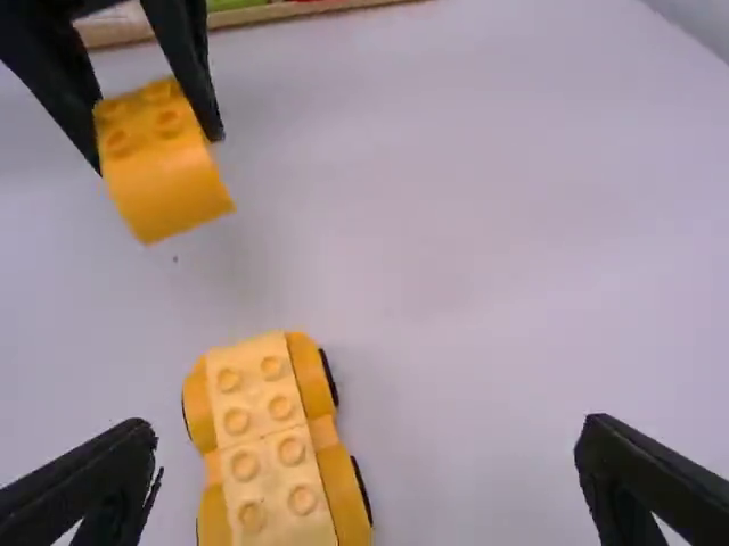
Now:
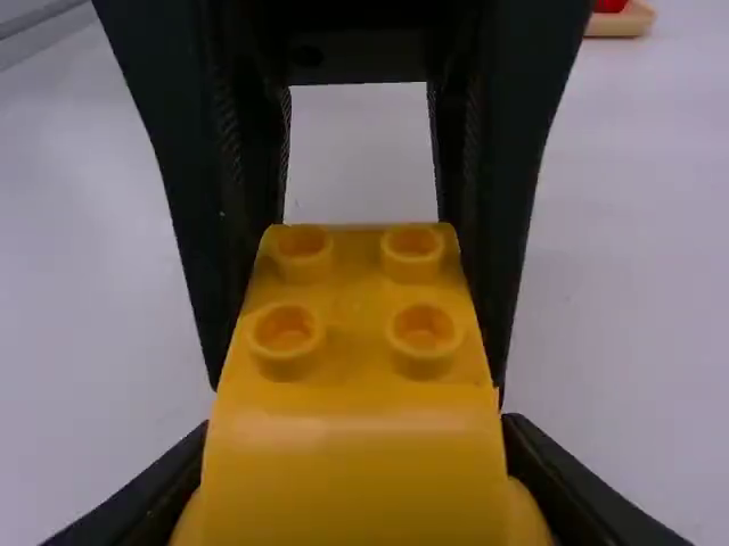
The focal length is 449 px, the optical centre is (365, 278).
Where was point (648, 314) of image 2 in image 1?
[437, 317]
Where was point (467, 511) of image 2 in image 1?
moved
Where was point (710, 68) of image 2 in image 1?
[491, 39]
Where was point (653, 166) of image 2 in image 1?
[444, 173]
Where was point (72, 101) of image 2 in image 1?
out of view
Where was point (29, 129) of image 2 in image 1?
out of view
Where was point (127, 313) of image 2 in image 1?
[98, 413]
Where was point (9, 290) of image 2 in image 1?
out of view
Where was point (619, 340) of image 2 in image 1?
[420, 342]
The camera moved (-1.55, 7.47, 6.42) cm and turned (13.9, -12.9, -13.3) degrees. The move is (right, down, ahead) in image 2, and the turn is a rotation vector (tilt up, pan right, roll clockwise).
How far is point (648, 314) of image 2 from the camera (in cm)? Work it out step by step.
Match in image 1: (437, 317)
Lens distortion: small
With the camera's turn undone = (437, 317) rotated by (-13.9, 12.9, 13.3) degrees = (527, 468)
Parallax in y = 468 - 314 = 154 px
Pixels from centre = 468 - 278 = 190 px
Depth = (focal length · move down - pixels from centre · move ahead) / parallax = (449 · 7.47 - 190 · 6.42) / 154 = (3354.03 - 1219.8) / 154 = 2134.23 / 154 = 13.9 cm
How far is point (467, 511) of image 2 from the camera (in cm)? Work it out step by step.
Match in image 1: it moved, so can't triangulate
Depth by eye ≈ 4.6 cm
